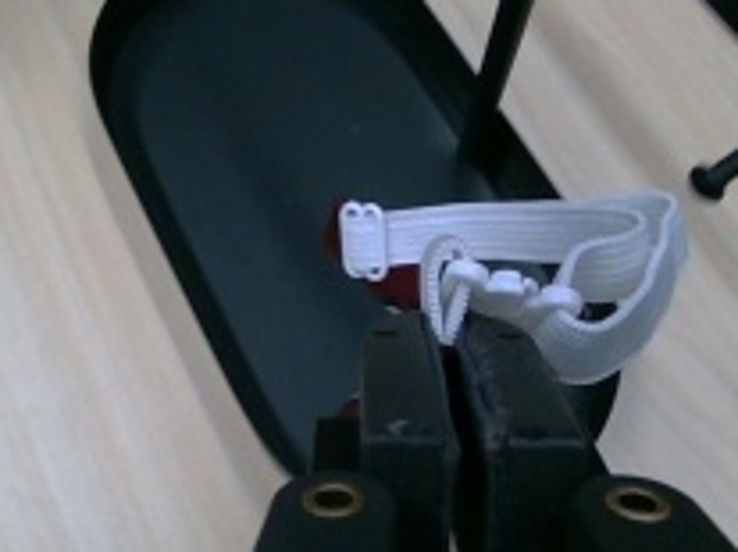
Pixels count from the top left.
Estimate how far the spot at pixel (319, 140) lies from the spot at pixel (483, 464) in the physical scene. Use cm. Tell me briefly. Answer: The spot at pixel (483, 464) and the spot at pixel (319, 140) are 29.7 centimeters apart.
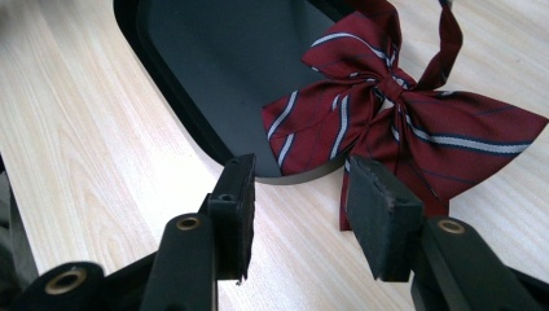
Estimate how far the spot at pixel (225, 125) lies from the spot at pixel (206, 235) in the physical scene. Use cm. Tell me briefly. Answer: The spot at pixel (206, 235) and the spot at pixel (225, 125) are 17.3 centimeters apart.
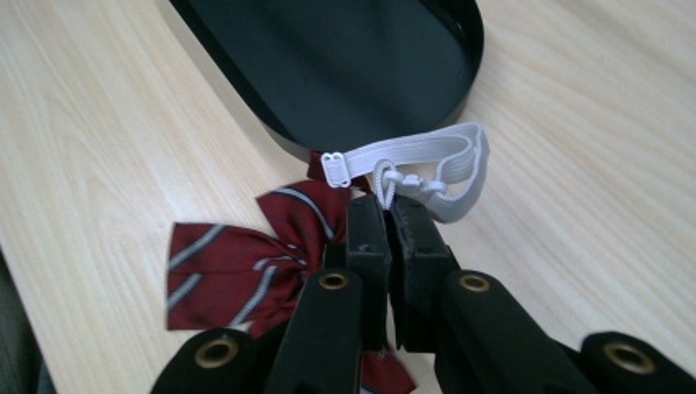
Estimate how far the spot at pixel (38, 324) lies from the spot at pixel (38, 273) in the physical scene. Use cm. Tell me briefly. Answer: The spot at pixel (38, 273) and the spot at pixel (38, 324) are 3.2 centimeters apart.
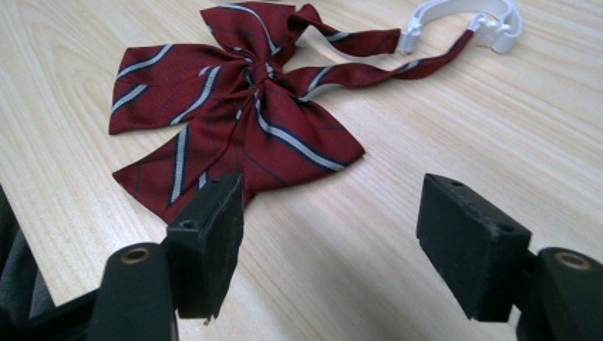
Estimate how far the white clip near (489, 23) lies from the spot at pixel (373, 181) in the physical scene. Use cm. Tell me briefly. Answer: The spot at pixel (373, 181) and the white clip near (489, 23) are 11.0 centimeters apart.
